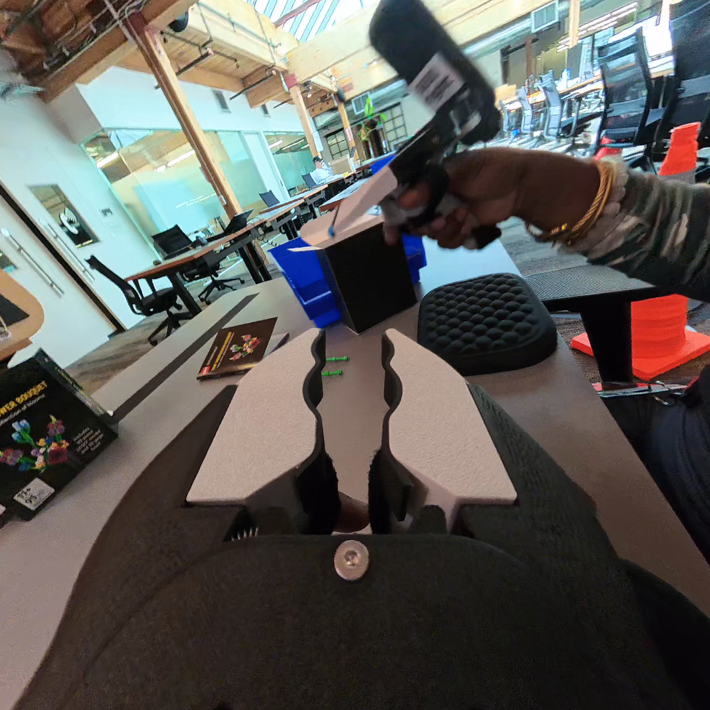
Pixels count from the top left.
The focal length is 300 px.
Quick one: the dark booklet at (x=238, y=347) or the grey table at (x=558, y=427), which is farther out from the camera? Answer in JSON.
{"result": "dark booklet"}
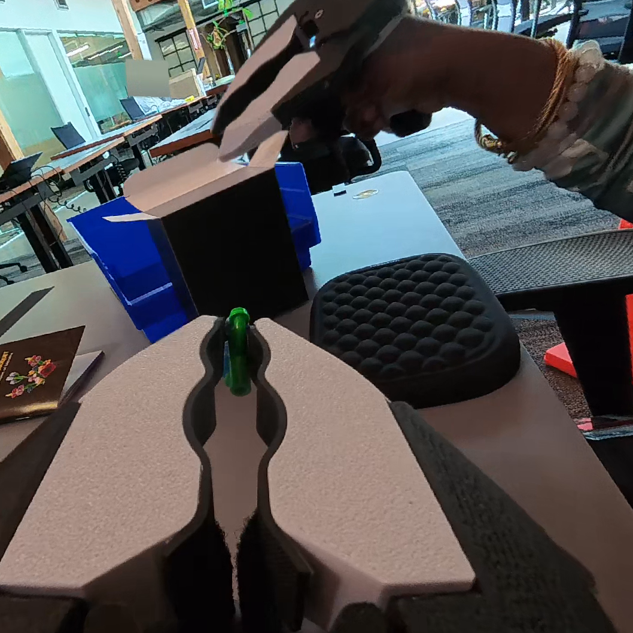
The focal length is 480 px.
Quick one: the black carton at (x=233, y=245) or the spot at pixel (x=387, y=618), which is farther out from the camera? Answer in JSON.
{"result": "black carton at (x=233, y=245)"}
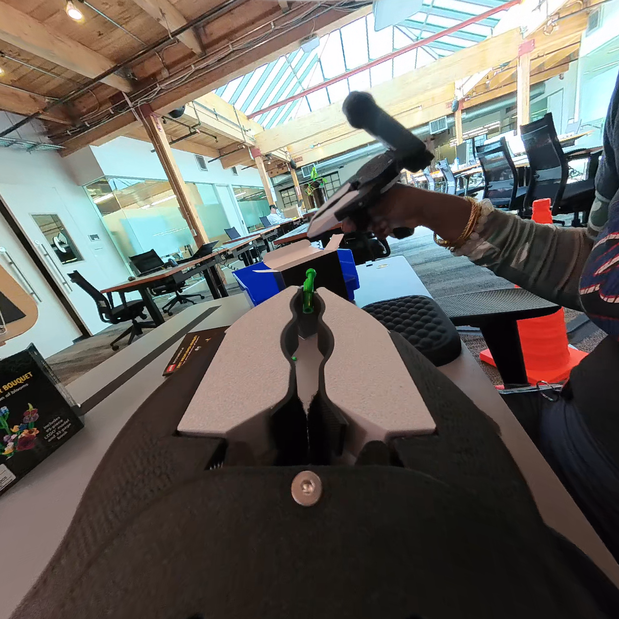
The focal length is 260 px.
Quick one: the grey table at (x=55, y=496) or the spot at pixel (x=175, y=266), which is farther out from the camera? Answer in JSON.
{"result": "spot at pixel (x=175, y=266)"}
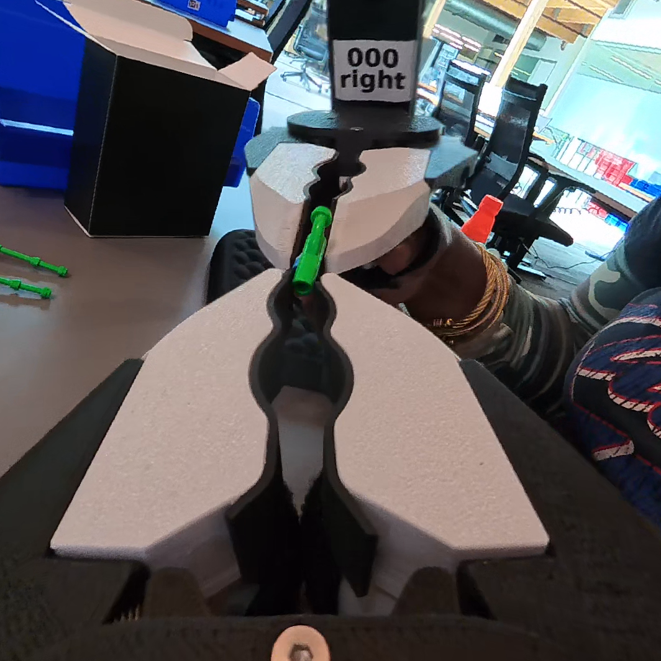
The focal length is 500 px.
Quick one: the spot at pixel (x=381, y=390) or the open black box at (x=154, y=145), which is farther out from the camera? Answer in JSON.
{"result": "open black box at (x=154, y=145)"}
